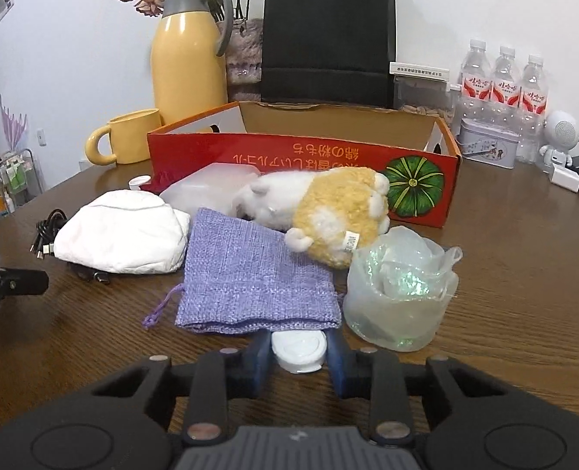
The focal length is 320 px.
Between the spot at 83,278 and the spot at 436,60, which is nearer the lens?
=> The spot at 83,278.
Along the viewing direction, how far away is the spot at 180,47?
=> Around 46.4 centimetres.
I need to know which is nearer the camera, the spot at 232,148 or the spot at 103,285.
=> The spot at 103,285.
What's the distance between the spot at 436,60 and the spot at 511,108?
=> Around 17.8 centimetres.
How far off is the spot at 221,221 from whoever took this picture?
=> Around 22.1 centimetres.
